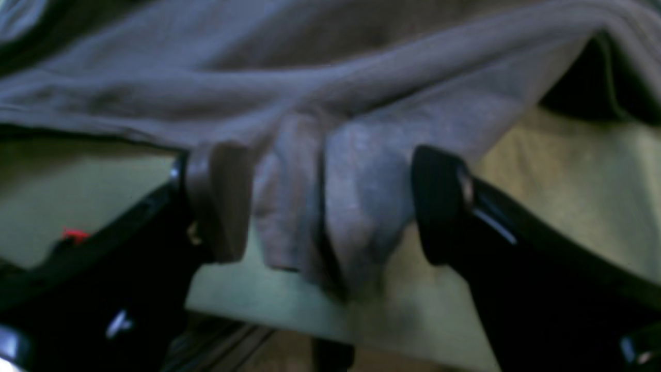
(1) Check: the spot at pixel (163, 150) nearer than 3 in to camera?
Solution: No
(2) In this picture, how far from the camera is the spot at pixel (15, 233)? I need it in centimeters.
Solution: 21.6 cm, roughly.
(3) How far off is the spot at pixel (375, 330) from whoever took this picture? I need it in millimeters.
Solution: The spot at pixel (375, 330) sits about 145 mm away.
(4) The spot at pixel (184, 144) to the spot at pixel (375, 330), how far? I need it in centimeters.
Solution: roughly 14.1 cm
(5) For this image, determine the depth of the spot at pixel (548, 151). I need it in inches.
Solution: Close to 5.1 in.
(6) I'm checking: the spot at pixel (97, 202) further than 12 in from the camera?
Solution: No
